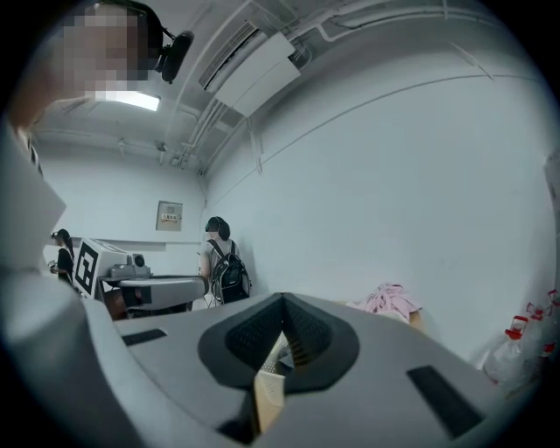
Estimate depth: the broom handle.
I don't see any broom handle in this image.

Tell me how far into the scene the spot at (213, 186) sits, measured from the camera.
About 240.4 cm

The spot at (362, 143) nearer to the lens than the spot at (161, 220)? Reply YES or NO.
YES

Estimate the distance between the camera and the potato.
The camera can't see the potato from here.

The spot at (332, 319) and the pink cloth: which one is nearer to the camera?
The spot at (332, 319)

